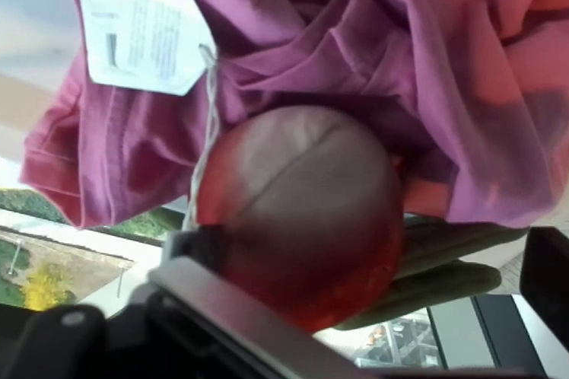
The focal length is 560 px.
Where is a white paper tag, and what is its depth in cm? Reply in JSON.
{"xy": [147, 34], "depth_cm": 17.8}
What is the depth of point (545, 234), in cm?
15.2
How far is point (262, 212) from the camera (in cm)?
16.6
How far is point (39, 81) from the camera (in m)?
0.220
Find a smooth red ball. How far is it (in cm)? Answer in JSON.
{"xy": [307, 210], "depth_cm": 16.8}
